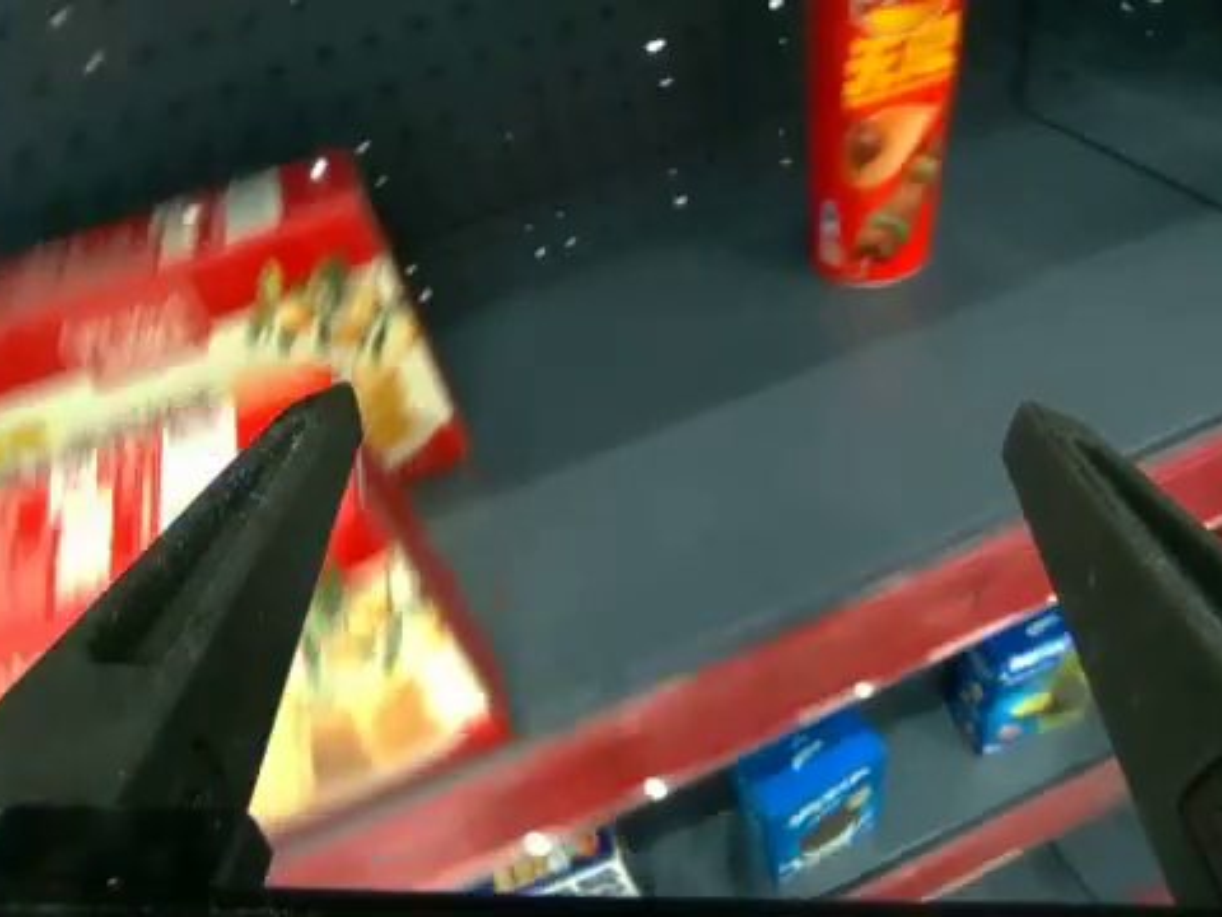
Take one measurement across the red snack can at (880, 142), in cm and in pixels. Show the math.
True size: about 6.5 cm
Endpoints: (810, 142), (943, 142)
Size in the image = 943 - 810 = 133 px
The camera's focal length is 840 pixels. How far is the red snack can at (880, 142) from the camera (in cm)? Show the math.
Distance = focal length * true size / size in the image = 840 * 6.5 / 133 = 41.1 cm
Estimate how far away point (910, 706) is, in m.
0.71
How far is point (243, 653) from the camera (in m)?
0.09
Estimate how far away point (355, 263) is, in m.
0.34
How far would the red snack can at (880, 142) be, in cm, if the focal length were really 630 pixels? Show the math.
Distance = focal length * true size / size in the image = 630 * 6.5 / 133 = 30.8 cm
